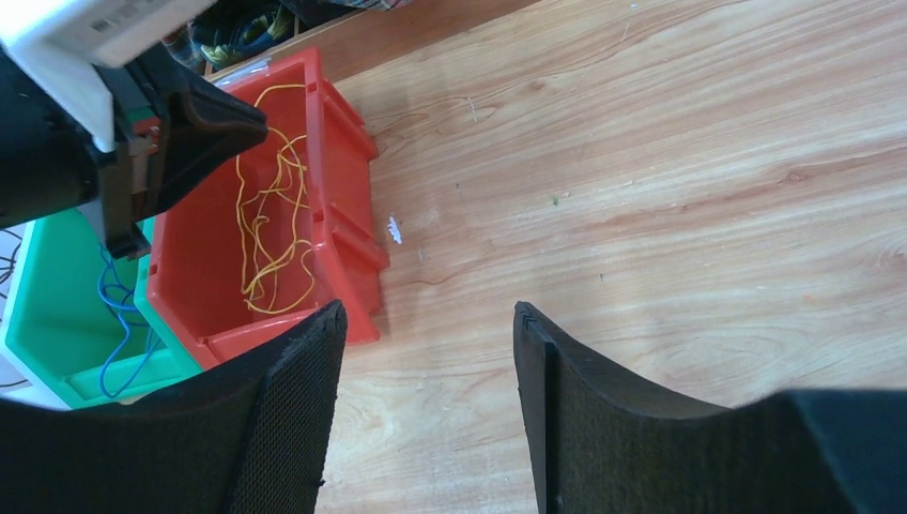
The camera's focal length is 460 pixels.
The red bin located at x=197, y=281 is positioned to the gripper's left.
Only counting the approach direction, the red bin is forward of the fingertip plane by 3.6 inches.
